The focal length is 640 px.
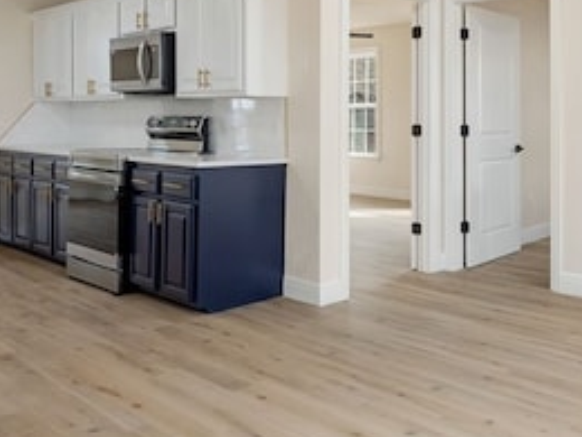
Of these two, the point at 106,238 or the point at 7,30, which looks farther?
the point at 7,30

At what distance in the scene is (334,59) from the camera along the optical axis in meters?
4.33

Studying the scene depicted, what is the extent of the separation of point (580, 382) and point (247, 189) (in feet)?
8.02

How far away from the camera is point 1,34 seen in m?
6.91

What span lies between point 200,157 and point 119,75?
1.42 meters

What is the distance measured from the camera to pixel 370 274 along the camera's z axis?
17.2 ft

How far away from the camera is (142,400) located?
10.6 feet

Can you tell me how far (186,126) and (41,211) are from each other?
1742 millimetres

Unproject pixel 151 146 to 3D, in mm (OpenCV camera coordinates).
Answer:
(-1120, -641, 5830)

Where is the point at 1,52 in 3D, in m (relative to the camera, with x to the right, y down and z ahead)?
(-2.73, -1.67, 6.94)

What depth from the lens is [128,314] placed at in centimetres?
458

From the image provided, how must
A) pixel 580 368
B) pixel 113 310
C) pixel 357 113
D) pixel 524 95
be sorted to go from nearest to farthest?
pixel 580 368
pixel 113 310
pixel 524 95
pixel 357 113

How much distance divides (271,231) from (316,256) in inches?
15.4

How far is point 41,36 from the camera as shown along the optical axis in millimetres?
6845

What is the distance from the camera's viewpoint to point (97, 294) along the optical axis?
5.13m

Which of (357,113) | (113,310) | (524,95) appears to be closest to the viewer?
(113,310)

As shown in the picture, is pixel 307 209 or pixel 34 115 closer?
pixel 307 209

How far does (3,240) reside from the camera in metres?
7.04

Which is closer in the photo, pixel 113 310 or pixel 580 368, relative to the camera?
pixel 580 368

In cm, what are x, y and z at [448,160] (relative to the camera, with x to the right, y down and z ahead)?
(127, -46, 500)

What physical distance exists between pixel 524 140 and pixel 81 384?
452cm

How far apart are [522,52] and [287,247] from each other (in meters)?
3.22

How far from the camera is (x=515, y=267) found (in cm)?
517
